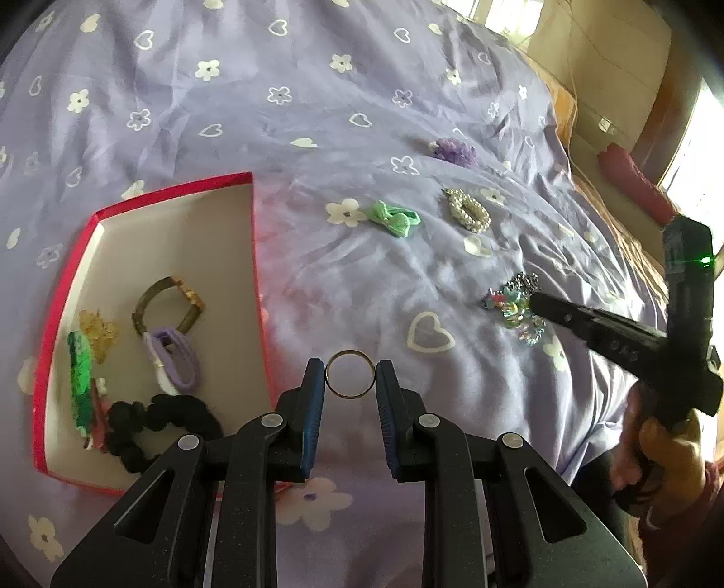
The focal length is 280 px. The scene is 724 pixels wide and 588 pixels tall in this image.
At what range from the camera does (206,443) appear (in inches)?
2.78

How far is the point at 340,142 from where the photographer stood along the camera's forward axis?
36.1 cm

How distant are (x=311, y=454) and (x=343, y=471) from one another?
0.091 metres

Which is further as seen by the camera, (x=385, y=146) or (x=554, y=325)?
(x=385, y=146)

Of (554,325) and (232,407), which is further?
(554,325)

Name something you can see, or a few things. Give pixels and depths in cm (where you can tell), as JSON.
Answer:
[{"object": "lilac hair tie", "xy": [179, 358]}, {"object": "brown bangle", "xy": [153, 291]}, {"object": "red box", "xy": [247, 235]}, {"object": "black scrunchie", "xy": [159, 419], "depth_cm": 12.9}, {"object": "thin gold ring", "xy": [351, 373]}, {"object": "amber clip", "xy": [97, 333]}]

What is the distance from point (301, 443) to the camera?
0.072 meters

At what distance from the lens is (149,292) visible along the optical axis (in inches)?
7.45

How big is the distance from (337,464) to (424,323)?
0.125 m

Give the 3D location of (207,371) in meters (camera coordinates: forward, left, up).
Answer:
(0.168, 0.096, -0.050)

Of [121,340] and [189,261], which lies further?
[189,261]

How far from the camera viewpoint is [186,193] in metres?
0.258

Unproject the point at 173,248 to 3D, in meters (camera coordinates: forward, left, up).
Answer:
(0.228, 0.168, 0.047)

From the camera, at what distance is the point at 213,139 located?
31.7 cm

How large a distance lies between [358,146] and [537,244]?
290mm

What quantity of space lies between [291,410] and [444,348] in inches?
5.81

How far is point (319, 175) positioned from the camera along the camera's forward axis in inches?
12.20

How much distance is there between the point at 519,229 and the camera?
1.060 feet
